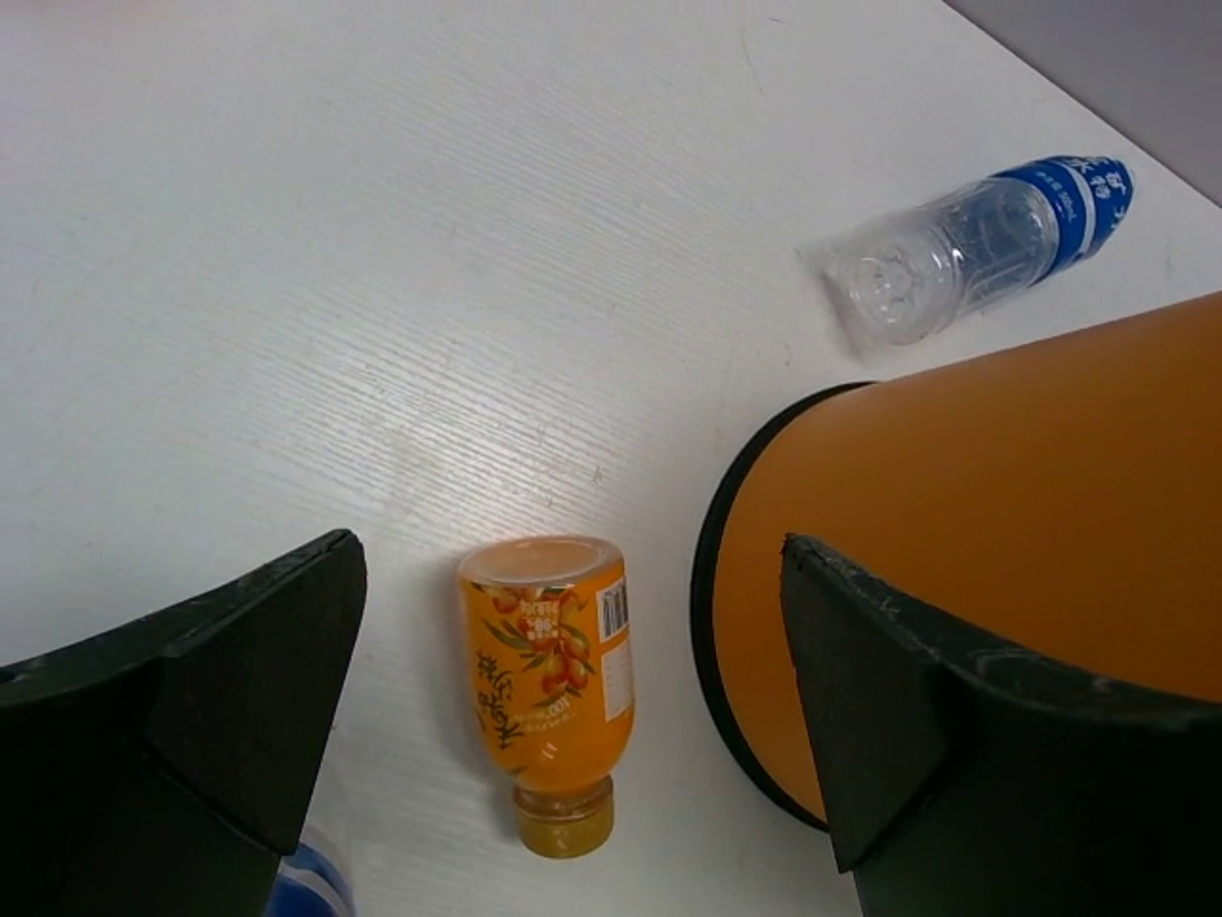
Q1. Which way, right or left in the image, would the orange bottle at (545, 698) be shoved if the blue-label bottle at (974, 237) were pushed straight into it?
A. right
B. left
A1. B

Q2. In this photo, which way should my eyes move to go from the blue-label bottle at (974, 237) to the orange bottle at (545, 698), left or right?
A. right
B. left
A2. B

